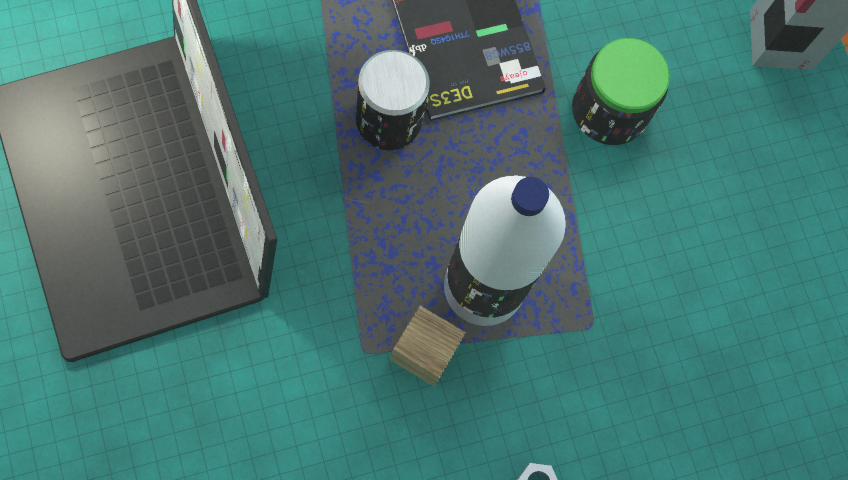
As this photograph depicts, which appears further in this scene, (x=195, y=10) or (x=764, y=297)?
(x=764, y=297)

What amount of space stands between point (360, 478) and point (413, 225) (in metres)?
0.279

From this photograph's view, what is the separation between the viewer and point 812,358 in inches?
51.97

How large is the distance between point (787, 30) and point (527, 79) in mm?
289

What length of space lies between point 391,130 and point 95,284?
0.350 meters

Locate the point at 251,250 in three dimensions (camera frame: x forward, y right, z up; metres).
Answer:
(1.234, -0.176, -0.011)

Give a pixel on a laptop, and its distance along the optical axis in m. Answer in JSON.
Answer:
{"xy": [137, 191], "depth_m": 1.299}

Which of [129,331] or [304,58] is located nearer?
[129,331]

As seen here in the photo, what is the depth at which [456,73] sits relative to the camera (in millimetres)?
1366

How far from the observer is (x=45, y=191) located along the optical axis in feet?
4.240

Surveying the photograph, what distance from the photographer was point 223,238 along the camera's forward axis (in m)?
1.292

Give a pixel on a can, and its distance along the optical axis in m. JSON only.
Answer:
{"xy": [391, 99], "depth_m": 1.247}

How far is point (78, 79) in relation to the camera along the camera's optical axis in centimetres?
133.2

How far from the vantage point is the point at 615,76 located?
1284 millimetres

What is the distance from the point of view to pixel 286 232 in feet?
4.308

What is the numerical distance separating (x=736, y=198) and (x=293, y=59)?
52.5cm

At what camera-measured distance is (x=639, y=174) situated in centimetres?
136.6

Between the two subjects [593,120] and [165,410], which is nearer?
[165,410]

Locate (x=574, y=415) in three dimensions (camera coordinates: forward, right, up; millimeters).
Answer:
(1281, 159, -186)
